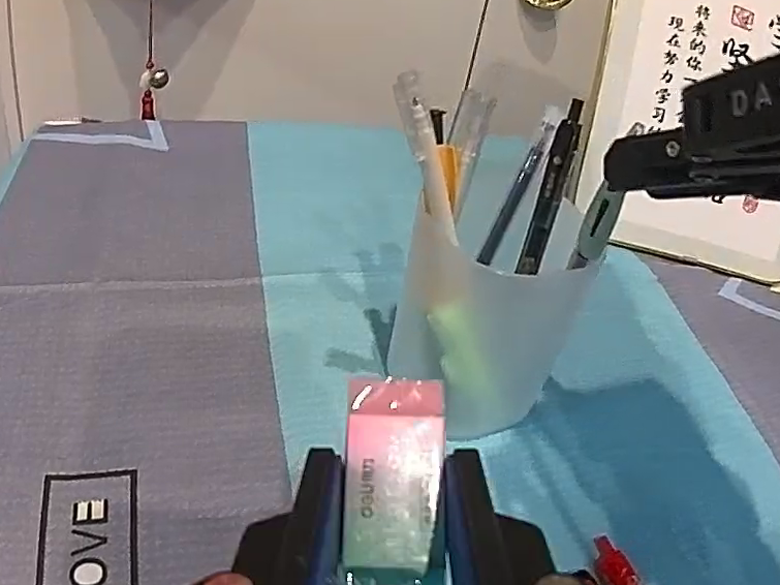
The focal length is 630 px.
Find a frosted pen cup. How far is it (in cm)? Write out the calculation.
Pixel: (474, 328)
Edges: (401, 299), (570, 333)
Span in pixels = √((570 - 401)² + (333 - 299)²) = 172 px
True span ≈ 7.0 cm
Depth = focal length × true span / span in pixels = 630 × 7.0 / 172 = 25.6 cm
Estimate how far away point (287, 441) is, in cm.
25.9
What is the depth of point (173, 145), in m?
0.422
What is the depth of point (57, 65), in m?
0.582
